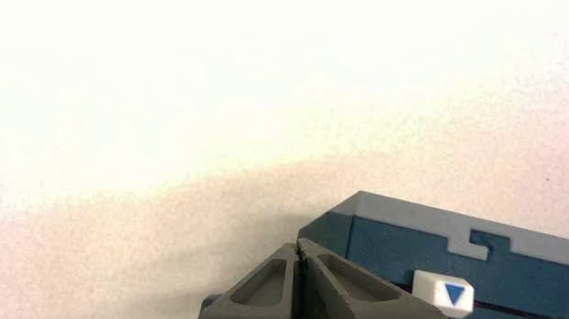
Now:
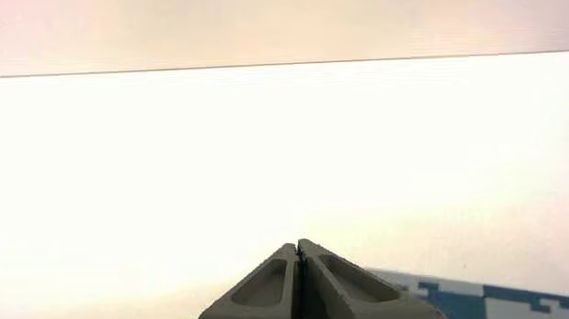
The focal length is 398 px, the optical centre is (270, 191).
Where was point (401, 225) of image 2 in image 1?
[445, 117]
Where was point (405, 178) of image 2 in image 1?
[454, 39]
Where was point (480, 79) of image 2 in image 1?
out of view
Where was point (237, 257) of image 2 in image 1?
[169, 177]
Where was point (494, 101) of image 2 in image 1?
out of view
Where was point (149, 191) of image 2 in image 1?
[13, 69]
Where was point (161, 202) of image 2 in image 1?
[35, 88]
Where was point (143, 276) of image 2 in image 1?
[7, 215]
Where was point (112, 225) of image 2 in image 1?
out of view
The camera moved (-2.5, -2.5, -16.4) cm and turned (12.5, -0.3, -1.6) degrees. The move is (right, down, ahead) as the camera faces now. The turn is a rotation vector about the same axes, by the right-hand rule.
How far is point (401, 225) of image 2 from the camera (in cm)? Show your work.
Same point in image 1: (445, 117)
Lens distortion: small
Corrected for the turn = (445, 117) rotated by (-12.5, 0.3, 1.6) degrees = (446, 209)
Shift in x = 446 - 401 = 45 px
Pixels from centre = 446 - 270 = 176 px
Depth = (focal length × move right - pixels from centre × move ahead) / shift = (398 × (-2.5) - 176 × (-16.4)) / 45 = (-995 - (-2886.4)) / 45 = 1891.4 / 45 = 42.0 cm
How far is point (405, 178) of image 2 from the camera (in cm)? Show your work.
Same point in image 1: (454, 39)
Lens distortion: small
Corrected for the turn = (454, 39) rotated by (-12.5, 0.3, 1.6) degrees = (449, 137)
Shift in x = 449 - 405 = 44 px
Pixels from centre = 449 - 270 = 179 px
Depth = (focal length × move right - pixels from centre × move ahead) / shift = (398 × (-2.5) - 179 × (-16.4)) / 44 = (-995 - (-2935.6)) / 44 = 1940.6 / 44 = 44.1 cm
